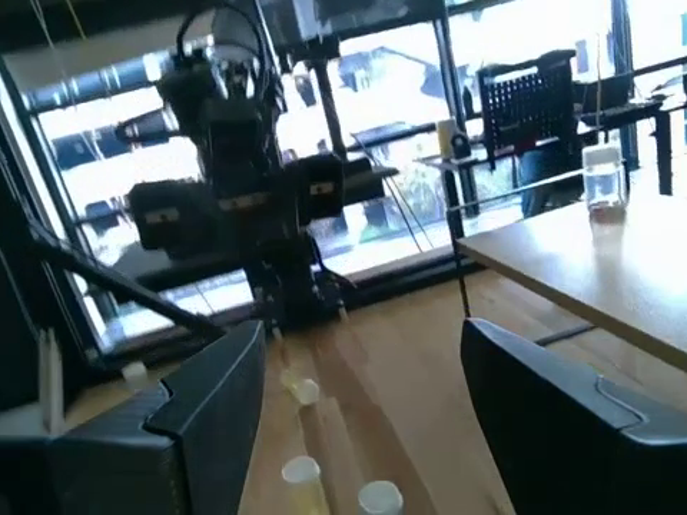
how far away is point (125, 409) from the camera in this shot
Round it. I'd say 6 centimetres.
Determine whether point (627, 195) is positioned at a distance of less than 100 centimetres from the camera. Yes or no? yes
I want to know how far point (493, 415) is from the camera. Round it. It's about 9 centimetres away.
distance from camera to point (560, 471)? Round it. Maybe 7 centimetres.
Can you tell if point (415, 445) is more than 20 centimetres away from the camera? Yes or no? yes
